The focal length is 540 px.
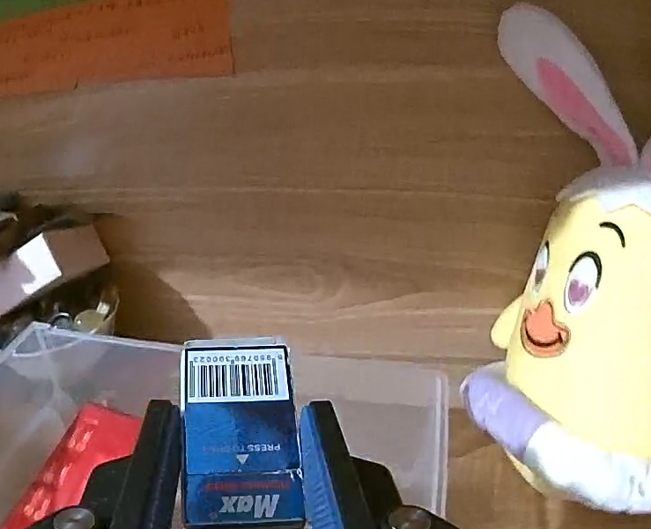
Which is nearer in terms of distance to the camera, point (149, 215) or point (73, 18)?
point (73, 18)

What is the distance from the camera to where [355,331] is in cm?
41.3

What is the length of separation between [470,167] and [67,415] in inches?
12.61

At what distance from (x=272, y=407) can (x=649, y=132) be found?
1.044 ft

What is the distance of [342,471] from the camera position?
0.10 m

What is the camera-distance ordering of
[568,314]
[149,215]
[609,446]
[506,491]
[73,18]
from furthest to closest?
[149,215] > [73,18] > [506,491] > [568,314] > [609,446]

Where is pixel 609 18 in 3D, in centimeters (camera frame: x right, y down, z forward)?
(18.4, -15.2, 28.4)

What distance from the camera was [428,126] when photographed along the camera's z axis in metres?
0.34

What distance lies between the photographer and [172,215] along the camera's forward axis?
39.3cm

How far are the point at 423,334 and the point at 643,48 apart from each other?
26.1 centimetres

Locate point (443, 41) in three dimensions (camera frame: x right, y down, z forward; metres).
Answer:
(0.077, -0.137, 0.313)

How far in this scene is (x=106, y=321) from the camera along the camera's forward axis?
37.0cm

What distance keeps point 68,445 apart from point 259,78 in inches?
10.35

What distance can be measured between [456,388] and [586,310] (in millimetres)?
161

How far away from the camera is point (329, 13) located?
31.5cm

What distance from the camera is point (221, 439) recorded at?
0.12m

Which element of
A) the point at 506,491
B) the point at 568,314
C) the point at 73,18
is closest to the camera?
the point at 568,314

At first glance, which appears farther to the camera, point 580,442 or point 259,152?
point 259,152

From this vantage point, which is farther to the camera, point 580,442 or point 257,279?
point 257,279

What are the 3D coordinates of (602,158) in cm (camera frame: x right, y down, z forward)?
(17.2, -6.5, 30.1)

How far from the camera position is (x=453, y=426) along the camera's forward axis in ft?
1.15

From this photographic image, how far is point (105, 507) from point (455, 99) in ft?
1.02

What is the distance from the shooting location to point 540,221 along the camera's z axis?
13.95 inches
